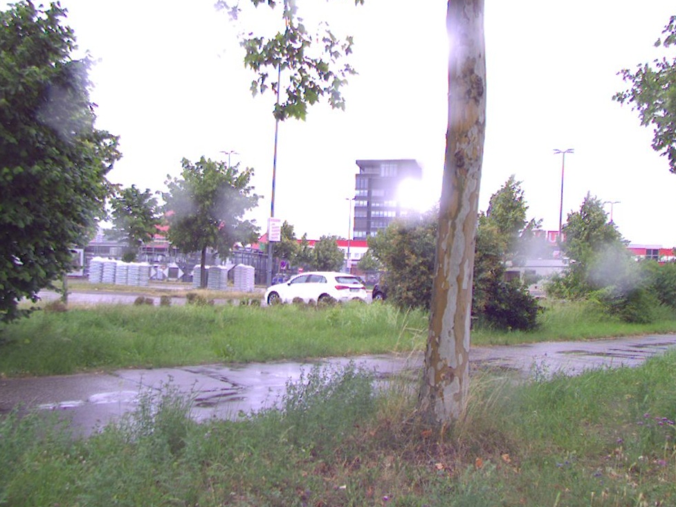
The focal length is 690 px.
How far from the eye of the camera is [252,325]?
1530 cm

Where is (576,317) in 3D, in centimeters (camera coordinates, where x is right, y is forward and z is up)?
(725, 2133, -188)

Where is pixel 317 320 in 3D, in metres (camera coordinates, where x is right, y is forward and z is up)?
(-0.50, 15.86, -1.50)

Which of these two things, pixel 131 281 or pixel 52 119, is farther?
pixel 131 281

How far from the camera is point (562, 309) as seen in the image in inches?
842

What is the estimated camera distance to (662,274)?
26.6 metres

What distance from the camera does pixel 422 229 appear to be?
18207 millimetres

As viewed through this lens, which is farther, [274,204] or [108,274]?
[108,274]

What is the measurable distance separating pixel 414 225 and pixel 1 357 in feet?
38.5

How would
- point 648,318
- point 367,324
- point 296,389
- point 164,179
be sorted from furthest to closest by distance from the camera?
point 164,179 > point 648,318 > point 367,324 > point 296,389

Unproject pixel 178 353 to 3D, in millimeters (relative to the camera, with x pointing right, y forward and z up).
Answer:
(-2590, 10894, -1549)

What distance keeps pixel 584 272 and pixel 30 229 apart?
20379 mm

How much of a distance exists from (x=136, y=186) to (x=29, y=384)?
168ft

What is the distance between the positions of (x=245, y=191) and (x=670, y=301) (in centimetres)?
2136

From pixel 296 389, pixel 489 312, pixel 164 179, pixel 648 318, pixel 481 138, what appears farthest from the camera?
pixel 164 179

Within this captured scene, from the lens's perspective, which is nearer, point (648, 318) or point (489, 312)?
point (489, 312)

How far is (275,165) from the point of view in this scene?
3691 cm

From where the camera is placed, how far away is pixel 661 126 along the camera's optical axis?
1489 centimetres

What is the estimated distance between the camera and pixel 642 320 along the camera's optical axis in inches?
922

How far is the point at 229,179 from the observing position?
3624 centimetres

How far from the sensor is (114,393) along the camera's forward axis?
7.73m

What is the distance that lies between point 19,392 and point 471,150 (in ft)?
18.5

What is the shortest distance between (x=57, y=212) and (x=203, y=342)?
13.7ft
